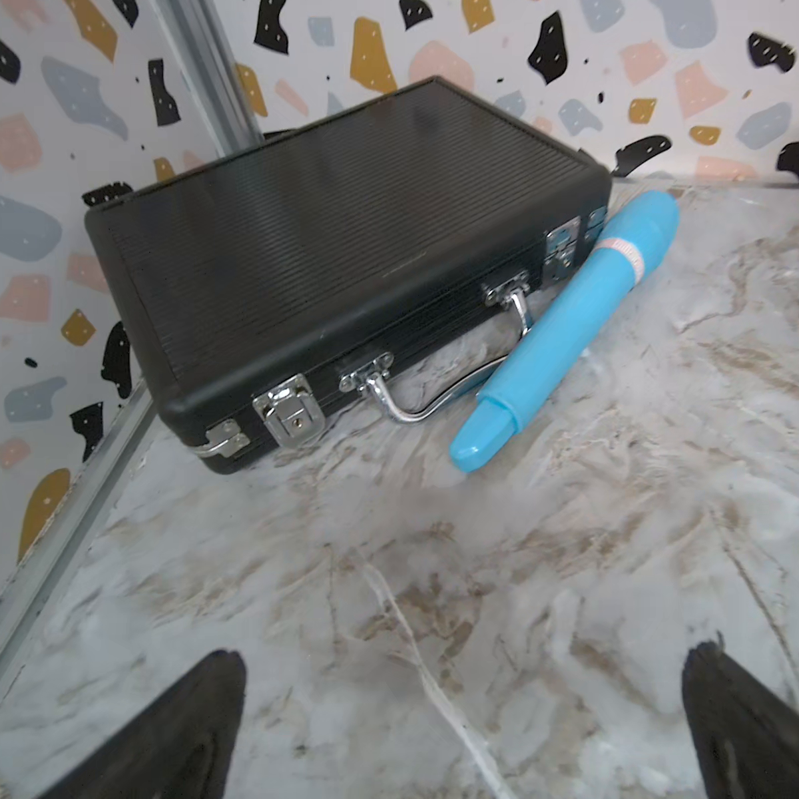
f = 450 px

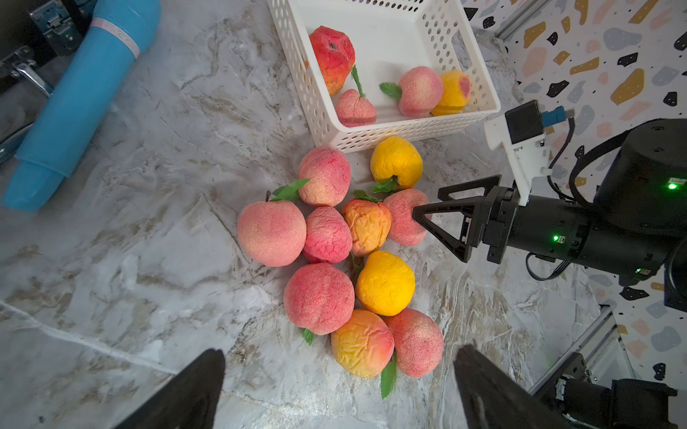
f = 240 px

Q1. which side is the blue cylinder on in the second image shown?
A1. Left.

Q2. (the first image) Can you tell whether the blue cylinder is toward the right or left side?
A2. Right.

